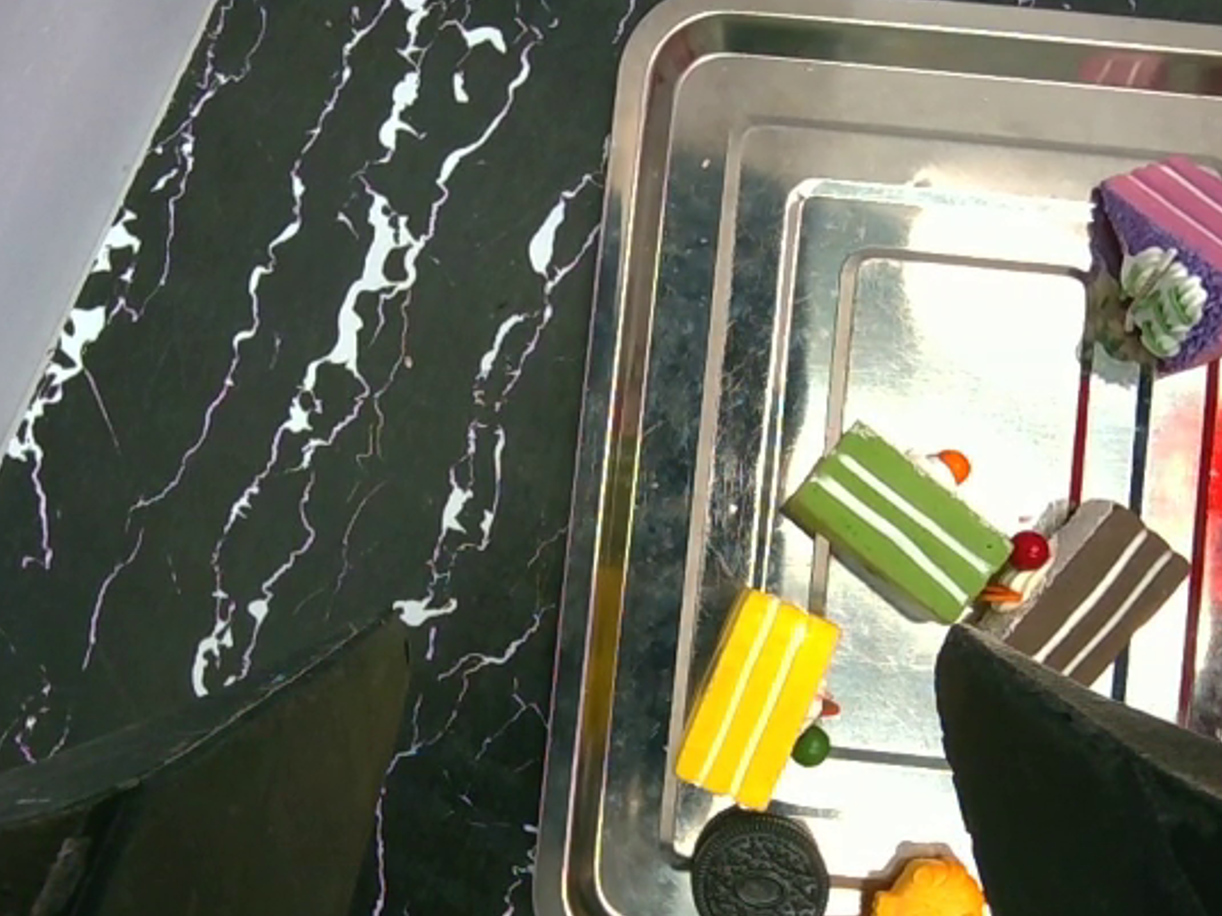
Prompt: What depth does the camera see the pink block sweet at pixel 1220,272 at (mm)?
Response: It's 265mm away.

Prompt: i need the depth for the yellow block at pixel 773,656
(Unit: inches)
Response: About 11.0in.

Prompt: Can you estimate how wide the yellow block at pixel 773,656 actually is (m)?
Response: It's about 0.032m across.

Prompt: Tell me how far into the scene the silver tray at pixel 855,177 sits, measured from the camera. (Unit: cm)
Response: Approximately 31.4cm.

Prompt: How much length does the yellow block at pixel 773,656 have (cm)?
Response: My estimate is 6.3cm.

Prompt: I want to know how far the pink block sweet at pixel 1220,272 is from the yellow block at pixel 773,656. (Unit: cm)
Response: I get 17.7cm.

